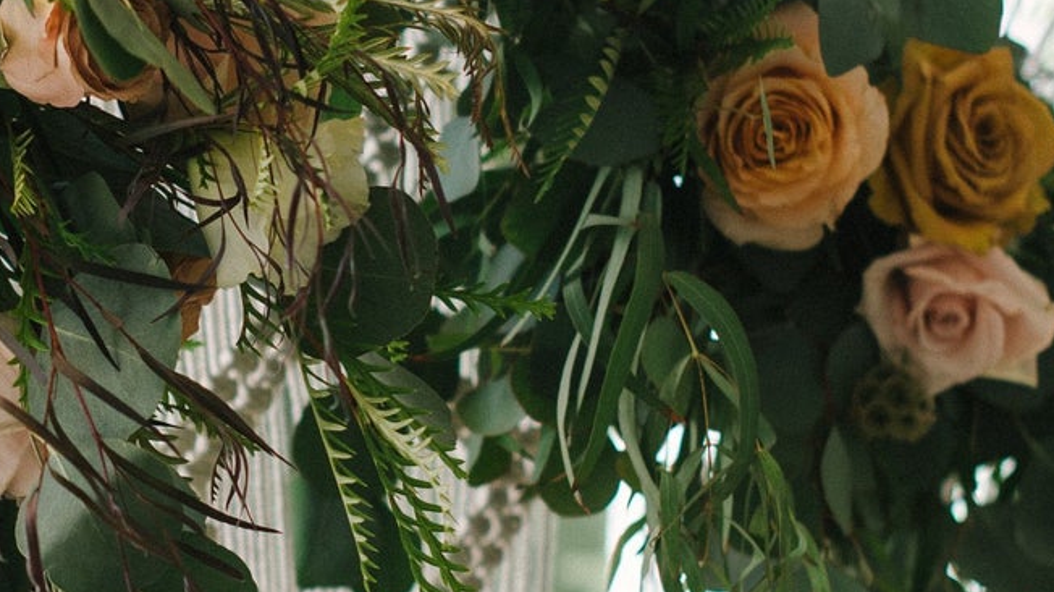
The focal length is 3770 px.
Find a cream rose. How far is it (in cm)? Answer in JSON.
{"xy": [789, 138], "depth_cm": 105.7}
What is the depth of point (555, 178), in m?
1.060
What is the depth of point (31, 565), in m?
0.919
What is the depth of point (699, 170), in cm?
107.0
